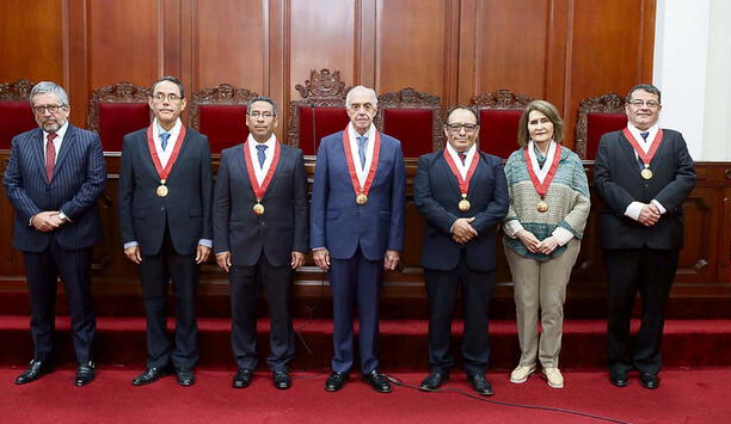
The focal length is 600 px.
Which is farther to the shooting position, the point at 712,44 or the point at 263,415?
the point at 712,44

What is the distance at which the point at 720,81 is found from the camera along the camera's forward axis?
5375 millimetres

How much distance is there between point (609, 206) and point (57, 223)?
263cm

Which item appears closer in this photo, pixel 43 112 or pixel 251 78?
pixel 43 112

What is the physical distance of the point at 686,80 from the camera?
4990 millimetres

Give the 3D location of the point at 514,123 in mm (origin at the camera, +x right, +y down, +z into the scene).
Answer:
(1270, -755, 5156)

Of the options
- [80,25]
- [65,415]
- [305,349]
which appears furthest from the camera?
[80,25]

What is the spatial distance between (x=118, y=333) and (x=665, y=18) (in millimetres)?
4751

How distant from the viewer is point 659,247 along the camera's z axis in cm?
288

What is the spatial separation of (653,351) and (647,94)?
125 cm

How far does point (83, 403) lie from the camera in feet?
8.73

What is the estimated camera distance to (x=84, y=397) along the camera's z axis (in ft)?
8.96

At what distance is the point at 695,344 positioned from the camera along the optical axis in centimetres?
326

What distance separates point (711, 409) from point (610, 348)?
0.49m

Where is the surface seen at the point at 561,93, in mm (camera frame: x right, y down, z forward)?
(1754, -1056, 5391)

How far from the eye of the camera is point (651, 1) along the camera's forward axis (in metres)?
5.30

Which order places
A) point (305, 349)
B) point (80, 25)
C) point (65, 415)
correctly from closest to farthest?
point (65, 415) < point (305, 349) < point (80, 25)

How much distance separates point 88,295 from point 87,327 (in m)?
0.16

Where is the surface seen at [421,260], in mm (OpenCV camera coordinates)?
(287, 253, 3126)

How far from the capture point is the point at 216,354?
3.15 m

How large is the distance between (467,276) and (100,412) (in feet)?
5.64

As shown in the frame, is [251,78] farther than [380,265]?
Yes

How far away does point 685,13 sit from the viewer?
4.97 metres
